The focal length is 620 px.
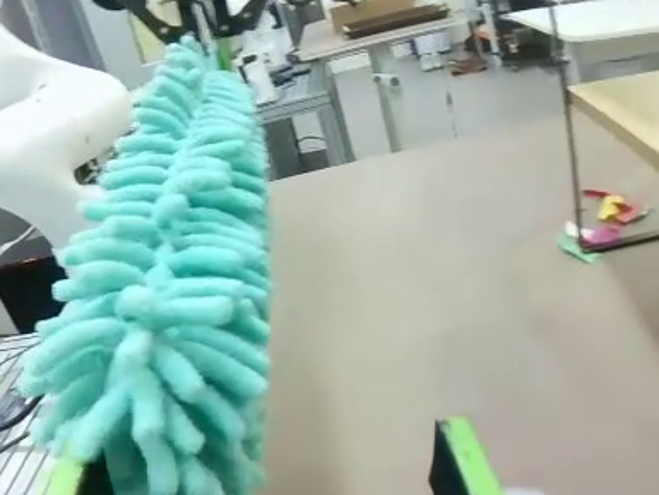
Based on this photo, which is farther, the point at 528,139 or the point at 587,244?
the point at 528,139

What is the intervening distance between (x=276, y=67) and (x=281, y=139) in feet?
1.078

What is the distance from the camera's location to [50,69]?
0.717 metres

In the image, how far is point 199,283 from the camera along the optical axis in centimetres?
16.9

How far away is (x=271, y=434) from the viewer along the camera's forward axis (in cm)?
44.9

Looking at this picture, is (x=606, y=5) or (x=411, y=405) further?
(x=606, y=5)

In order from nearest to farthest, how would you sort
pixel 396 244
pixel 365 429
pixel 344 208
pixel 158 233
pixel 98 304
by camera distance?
pixel 98 304 → pixel 158 233 → pixel 365 429 → pixel 396 244 → pixel 344 208

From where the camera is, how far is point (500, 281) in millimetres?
560

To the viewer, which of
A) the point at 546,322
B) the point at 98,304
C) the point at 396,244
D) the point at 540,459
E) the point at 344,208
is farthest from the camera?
the point at 344,208

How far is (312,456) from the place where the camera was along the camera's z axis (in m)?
0.420

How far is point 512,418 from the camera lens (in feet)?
1.331

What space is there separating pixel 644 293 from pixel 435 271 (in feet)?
0.677

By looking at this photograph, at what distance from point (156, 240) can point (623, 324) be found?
40.3cm

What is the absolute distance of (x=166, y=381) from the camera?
0.148m

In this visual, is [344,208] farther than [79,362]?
Yes

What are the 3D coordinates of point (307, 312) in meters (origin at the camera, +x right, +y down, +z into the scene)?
(-0.021, 0.063, 0.597)

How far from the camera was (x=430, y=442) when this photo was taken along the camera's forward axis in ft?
1.331

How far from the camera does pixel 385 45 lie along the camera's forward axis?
198.4 centimetres

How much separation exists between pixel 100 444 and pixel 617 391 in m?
0.374

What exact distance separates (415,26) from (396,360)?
1.768 metres

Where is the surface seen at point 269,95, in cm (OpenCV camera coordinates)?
(-20.4, -53.9, 212.4)

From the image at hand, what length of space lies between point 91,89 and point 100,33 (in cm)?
523.6

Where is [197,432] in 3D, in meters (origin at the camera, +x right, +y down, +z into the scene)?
(-0.033, 0.047, 0.148)
